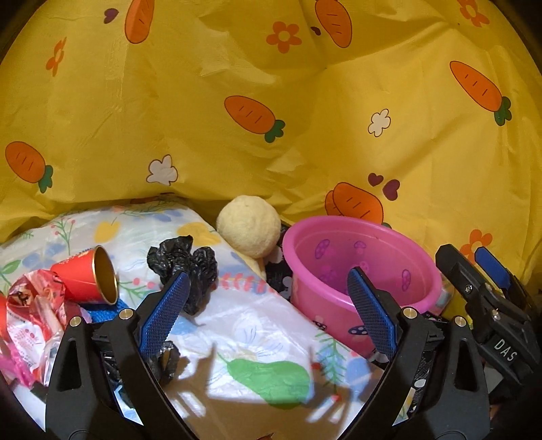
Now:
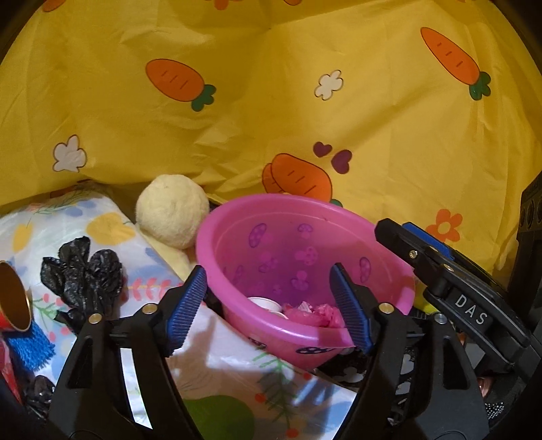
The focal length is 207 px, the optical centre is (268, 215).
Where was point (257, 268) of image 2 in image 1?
[318, 277]
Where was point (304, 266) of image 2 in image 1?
hidden
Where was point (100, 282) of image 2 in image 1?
[202, 270]
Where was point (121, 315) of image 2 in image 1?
[211, 298]
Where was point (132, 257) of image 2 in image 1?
[220, 257]
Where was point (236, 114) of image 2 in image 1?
[302, 146]
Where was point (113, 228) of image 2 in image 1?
[201, 234]
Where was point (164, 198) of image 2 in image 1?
[245, 214]
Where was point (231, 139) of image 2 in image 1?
[298, 168]
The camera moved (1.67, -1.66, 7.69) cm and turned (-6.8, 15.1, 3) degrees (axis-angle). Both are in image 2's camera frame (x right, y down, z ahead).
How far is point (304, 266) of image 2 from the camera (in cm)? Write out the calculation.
Same point in image 1: hidden, so can't triangulate
Estimated depth ≈ 35.1 cm
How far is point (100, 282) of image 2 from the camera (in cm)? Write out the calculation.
Same point in image 1: (202, 270)
Lens distortion: too large to triangulate
Estimated depth ≈ 13.4 cm
